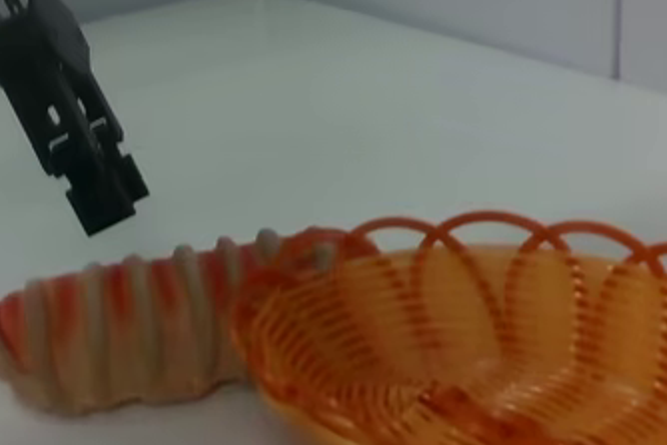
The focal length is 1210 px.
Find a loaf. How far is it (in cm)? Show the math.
Location: (126, 314)
Endpoints: (122, 260), (150, 405)
Size in the image = √((150 - 122)² + (405 - 260)²) = 148 px
True size ≈ 5.1 cm
Depth = focal length · true size / size in the image = 1210 · 5.1 / 148 = 41.7 cm
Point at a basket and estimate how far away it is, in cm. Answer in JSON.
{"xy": [504, 366], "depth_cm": 39.5}
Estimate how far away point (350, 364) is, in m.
0.400
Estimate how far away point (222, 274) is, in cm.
41.8
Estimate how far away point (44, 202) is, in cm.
61.4
